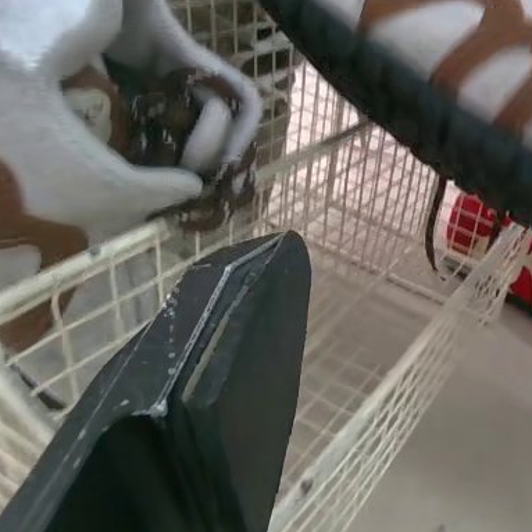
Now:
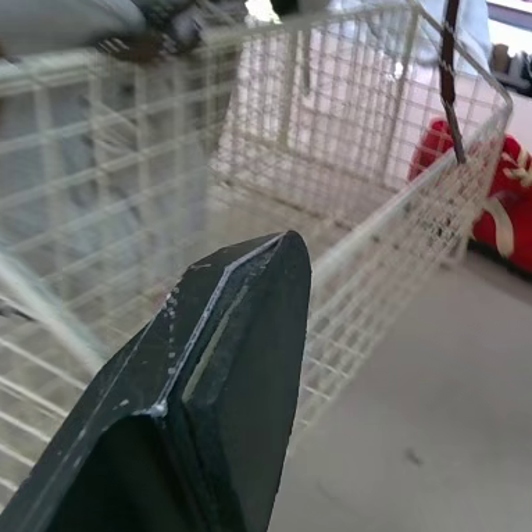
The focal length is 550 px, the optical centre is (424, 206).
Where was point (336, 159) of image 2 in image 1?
[382, 216]
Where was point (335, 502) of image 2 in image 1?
out of view
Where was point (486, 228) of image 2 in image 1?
[524, 284]
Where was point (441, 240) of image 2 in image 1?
[478, 305]
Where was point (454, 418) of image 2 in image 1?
[486, 496]
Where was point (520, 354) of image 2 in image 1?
out of view
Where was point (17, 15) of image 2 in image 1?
[98, 212]
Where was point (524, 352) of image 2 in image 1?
out of view
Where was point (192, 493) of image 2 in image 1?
on the gripper
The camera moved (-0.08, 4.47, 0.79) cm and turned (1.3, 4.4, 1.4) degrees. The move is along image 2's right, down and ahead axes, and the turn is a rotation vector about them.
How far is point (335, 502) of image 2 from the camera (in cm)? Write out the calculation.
Same point in image 1: out of view, so can't triangulate
Depth by eye ≈ 19.4 cm
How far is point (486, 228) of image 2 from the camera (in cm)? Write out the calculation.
Same point in image 1: (524, 284)
Lens distortion: small
Corrected for the turn = (524, 284) rotated by (-1.3, -4.4, -1.4) degrees = (483, 294)
Shift in y = 294 - 228 = 66 px
Pixels from centre = 294 - 206 = 88 px
Depth = (focal length · move down - pixels from centre · move ahead) / shift = (550 · 4.47 - 88 · 0.79) / 66 = (2458.5 - 69.52) / 66 = 2388.98 / 66 = 36.2 cm
